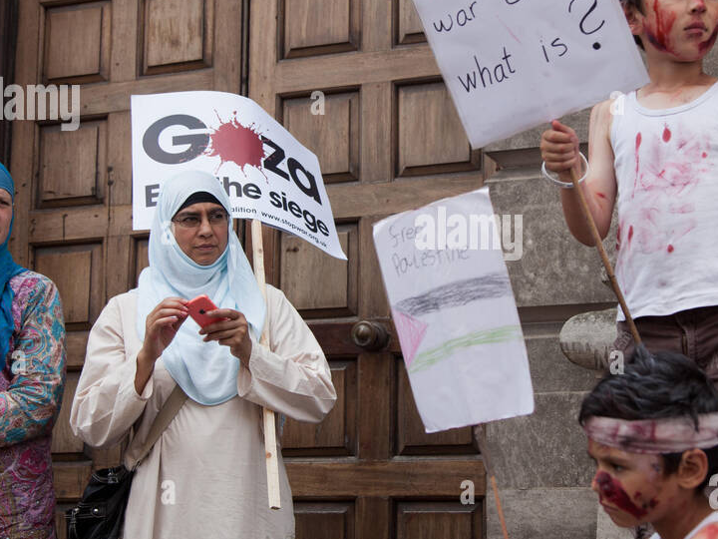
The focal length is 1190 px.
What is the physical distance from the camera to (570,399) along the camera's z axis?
446 centimetres

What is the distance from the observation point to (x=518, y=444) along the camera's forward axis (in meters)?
4.52

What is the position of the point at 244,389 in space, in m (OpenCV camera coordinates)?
(-0.35, 0.37, 3.72)

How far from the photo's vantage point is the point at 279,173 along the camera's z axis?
4246 millimetres

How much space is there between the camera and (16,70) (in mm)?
6376

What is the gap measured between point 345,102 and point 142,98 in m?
1.43

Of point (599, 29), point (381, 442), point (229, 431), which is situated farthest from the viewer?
point (381, 442)

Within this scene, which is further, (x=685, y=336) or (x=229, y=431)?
(x=229, y=431)

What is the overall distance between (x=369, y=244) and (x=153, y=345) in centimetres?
187

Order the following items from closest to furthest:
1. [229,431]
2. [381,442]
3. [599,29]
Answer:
[599,29] < [229,431] < [381,442]

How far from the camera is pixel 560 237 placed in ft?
15.0

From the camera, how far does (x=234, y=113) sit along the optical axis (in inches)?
166

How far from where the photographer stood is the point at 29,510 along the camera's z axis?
3873mm

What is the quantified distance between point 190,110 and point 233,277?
0.68m

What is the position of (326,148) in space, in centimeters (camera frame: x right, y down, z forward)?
(-15, -56, 550)

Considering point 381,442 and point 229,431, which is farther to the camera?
point 381,442

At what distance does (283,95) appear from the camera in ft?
18.5

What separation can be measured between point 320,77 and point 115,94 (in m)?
1.13

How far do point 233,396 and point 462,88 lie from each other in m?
1.28

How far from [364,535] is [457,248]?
251 centimetres

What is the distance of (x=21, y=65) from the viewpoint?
20.9ft

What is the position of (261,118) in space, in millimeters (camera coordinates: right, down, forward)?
(-345, -540, 4313)
